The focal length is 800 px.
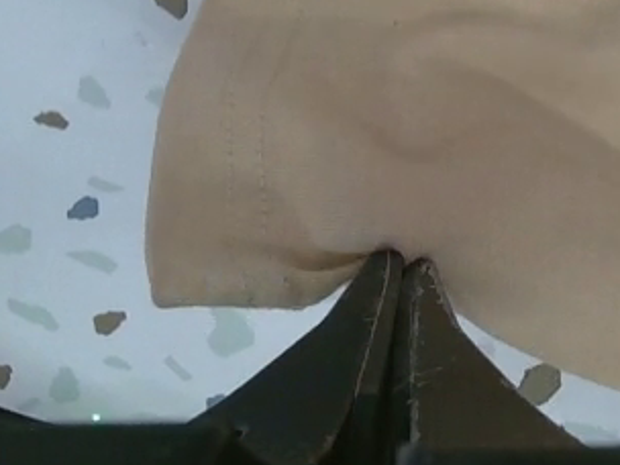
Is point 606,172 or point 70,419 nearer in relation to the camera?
point 606,172

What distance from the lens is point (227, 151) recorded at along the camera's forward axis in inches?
8.24

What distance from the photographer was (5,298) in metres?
0.263

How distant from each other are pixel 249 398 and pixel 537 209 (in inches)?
5.35

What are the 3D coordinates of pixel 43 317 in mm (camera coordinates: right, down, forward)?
(-80, 25, 264)

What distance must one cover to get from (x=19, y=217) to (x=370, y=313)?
0.159 meters

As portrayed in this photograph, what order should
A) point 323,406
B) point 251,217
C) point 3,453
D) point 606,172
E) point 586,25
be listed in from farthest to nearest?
point 251,217
point 606,172
point 586,25
point 323,406
point 3,453

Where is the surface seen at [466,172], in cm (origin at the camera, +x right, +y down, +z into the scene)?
(4.0, -1.5, 20.1)

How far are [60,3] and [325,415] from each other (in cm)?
15.5

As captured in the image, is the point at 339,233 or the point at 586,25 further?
the point at 339,233

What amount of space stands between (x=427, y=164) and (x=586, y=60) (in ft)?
0.156

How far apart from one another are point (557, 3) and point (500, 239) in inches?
2.60

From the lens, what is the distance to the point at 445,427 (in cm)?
7.6

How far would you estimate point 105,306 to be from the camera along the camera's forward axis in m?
0.256

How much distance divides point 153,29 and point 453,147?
80 mm

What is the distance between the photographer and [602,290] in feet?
0.704

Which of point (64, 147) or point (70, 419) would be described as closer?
point (64, 147)

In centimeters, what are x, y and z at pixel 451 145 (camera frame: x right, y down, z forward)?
(3.6, -2.2, 19.8)

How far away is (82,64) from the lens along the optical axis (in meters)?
0.210

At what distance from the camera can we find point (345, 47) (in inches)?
7.38

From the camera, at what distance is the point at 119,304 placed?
10.03 inches

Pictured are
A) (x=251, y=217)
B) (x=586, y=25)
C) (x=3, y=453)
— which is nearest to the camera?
(x=3, y=453)

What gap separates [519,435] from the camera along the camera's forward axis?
0.243ft
